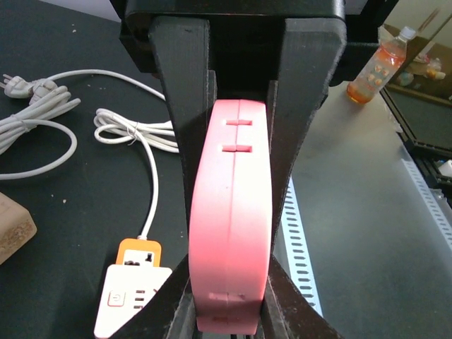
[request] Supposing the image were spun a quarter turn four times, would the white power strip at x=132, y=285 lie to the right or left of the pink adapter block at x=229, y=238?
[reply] left
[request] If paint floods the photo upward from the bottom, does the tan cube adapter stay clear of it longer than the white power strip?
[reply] yes
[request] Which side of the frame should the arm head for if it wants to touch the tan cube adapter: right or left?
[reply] left
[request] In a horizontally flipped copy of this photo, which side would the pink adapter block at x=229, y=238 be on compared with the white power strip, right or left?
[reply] left
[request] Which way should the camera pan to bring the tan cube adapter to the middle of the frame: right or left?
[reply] left
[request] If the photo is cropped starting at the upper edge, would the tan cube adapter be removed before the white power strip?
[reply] yes
